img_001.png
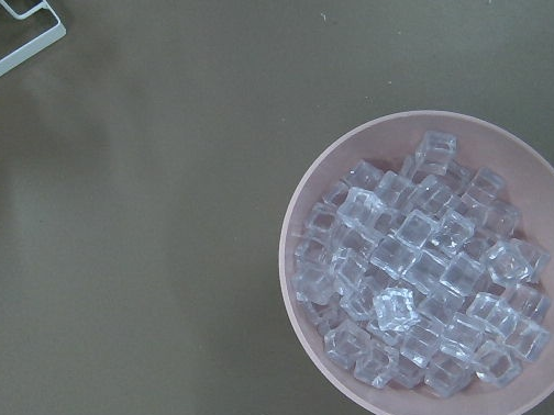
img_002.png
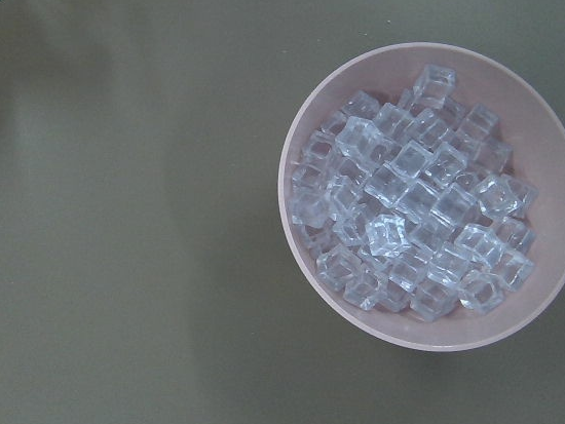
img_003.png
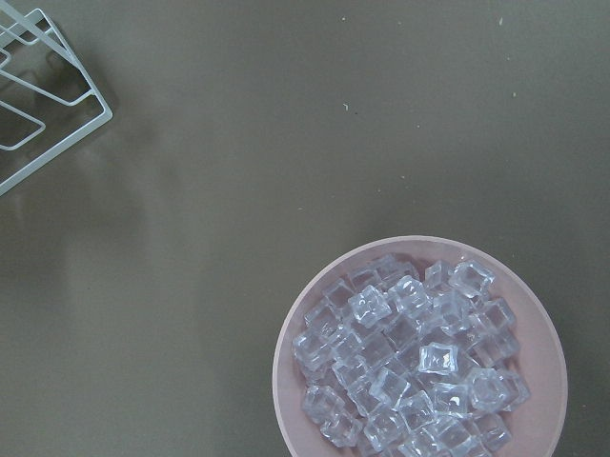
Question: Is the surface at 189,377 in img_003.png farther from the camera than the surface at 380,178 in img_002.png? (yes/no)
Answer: yes

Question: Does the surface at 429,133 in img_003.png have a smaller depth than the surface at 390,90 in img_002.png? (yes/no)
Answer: no

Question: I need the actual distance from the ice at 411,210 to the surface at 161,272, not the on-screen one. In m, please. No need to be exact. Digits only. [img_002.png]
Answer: 0.19

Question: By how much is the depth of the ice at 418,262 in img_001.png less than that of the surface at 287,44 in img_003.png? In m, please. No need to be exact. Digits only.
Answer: 0.08

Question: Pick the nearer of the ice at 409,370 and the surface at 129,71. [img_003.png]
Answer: ice at 409,370

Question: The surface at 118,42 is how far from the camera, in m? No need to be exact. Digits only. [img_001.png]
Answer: 0.45

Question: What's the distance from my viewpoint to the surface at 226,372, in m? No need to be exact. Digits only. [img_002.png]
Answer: 0.37

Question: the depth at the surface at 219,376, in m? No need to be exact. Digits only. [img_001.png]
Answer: 0.38

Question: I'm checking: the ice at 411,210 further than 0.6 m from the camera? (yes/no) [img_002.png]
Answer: no

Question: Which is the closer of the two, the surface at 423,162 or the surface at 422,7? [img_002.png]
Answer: surface at 423,162

